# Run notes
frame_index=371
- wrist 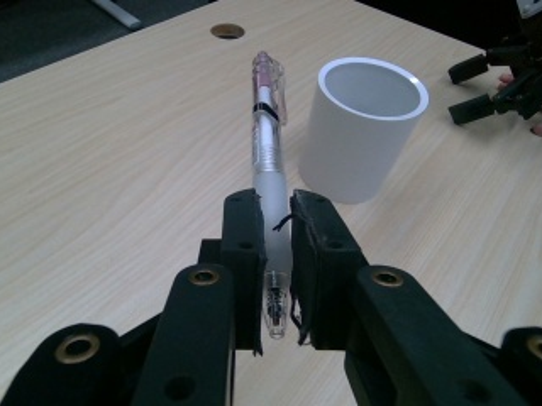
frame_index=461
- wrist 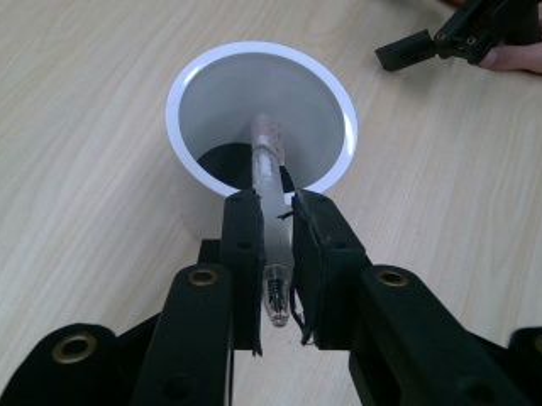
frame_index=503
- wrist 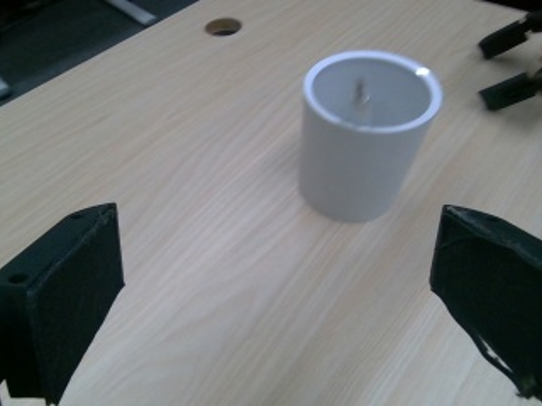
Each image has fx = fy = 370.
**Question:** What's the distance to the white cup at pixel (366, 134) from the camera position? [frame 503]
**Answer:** 0.221m.

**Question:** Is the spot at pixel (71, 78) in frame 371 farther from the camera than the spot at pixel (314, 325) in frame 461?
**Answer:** Yes.

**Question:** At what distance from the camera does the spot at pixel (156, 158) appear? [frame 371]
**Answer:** 0.349m.

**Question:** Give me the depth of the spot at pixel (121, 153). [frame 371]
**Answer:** 0.348m.

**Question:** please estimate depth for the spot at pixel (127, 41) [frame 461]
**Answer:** 0.284m.

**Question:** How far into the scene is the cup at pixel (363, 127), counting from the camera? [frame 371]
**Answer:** 0.275m.

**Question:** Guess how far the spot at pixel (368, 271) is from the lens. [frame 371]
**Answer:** 0.077m.

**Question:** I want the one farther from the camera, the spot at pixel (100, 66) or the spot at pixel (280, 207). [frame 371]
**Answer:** The spot at pixel (100, 66).

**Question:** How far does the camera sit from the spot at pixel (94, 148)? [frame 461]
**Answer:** 0.246m.

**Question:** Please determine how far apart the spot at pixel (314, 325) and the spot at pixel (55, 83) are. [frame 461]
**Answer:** 0.269m.

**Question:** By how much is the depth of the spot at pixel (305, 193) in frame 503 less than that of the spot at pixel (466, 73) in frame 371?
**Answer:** 0.186m.

